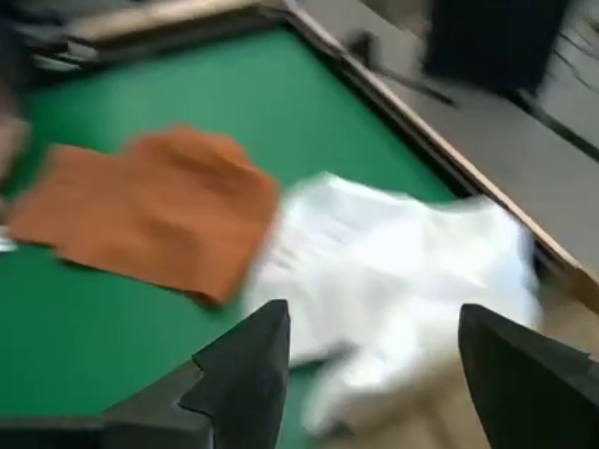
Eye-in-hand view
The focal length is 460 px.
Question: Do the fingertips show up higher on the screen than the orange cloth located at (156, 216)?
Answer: no

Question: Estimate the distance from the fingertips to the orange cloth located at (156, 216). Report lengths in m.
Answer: 0.347 m

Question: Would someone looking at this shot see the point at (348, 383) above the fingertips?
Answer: no

